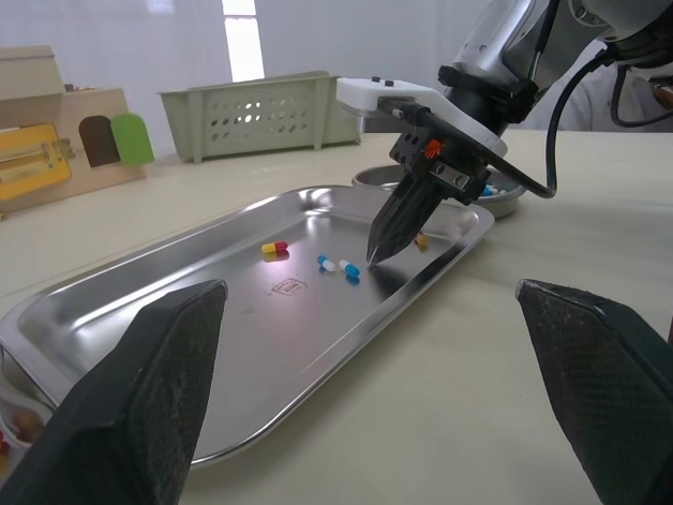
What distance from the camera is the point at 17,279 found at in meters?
0.34

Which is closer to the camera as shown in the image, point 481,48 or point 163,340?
point 163,340

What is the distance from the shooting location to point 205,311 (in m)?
0.09

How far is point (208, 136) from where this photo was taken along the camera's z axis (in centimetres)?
68.9

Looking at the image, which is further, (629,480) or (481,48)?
(481,48)

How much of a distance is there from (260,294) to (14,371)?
5.60 inches

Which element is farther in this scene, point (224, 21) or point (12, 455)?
point (224, 21)

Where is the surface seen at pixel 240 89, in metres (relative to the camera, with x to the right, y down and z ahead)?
(-0.150, -0.256, 0.660)

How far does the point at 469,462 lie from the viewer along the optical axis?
158 millimetres

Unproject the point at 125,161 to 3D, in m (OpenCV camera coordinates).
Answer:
(-0.311, -0.135, 0.621)

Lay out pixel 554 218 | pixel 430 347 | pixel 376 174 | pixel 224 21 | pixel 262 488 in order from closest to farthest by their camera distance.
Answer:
pixel 262 488, pixel 430 347, pixel 554 218, pixel 376 174, pixel 224 21

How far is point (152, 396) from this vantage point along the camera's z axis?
2.45 inches

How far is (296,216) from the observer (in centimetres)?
42.4

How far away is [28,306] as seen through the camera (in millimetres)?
260

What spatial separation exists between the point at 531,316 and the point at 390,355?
0.442 feet

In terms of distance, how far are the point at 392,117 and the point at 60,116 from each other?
0.51 meters

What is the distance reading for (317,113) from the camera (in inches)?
26.89

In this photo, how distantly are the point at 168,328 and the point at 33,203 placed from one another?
61.7 centimetres

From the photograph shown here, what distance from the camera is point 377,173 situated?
48.6 cm

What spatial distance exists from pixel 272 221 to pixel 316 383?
0.815ft

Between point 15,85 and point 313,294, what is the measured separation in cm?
48.2

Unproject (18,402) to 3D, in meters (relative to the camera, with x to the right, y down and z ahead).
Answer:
(-0.136, 0.064, 0.178)

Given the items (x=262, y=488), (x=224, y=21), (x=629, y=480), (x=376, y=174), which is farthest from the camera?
(x=224, y=21)
